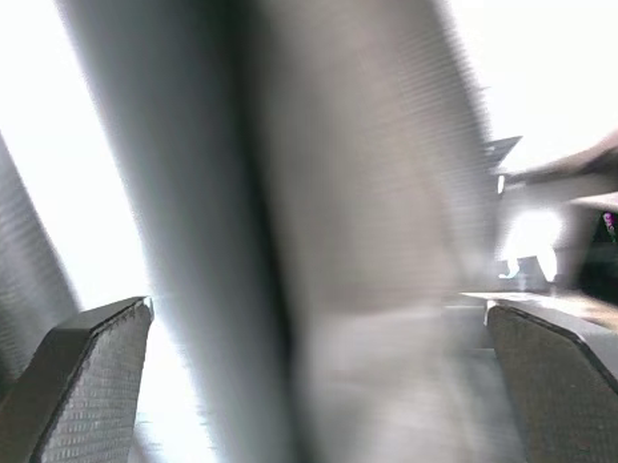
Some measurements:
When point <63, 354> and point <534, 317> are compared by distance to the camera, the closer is point <63, 354>.
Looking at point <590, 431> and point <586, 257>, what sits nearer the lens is point <590, 431>.
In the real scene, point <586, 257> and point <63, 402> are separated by 8.0 inches, point to point.
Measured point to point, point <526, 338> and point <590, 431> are 0.8 inches apart.
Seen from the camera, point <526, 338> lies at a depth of 3.7 inches.
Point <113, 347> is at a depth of 3.2 inches.
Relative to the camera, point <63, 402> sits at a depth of 2.5 inches.
